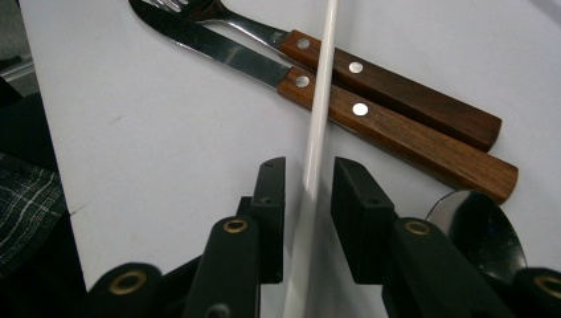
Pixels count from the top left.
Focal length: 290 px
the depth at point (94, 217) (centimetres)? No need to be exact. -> 12 cm
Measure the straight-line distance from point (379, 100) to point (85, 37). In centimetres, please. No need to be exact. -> 16 cm
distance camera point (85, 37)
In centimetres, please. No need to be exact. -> 16 cm
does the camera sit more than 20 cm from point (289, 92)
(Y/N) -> N
